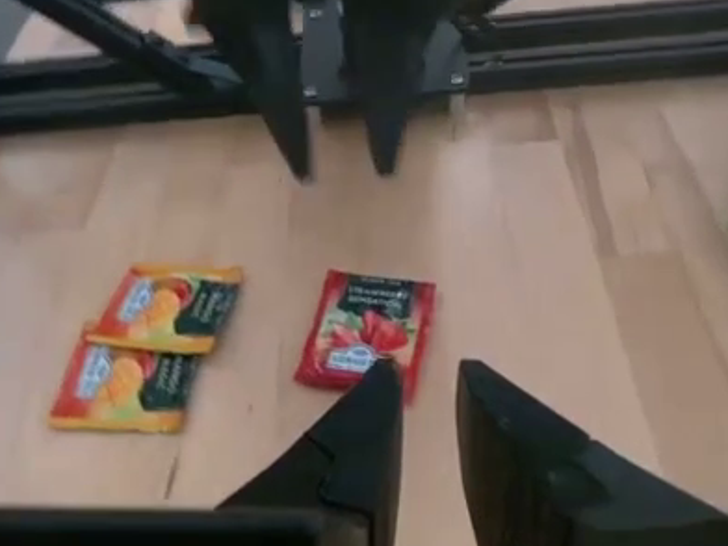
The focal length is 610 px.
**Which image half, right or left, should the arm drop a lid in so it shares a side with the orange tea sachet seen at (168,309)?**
left

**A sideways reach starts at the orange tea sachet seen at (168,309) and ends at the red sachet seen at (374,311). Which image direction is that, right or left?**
right

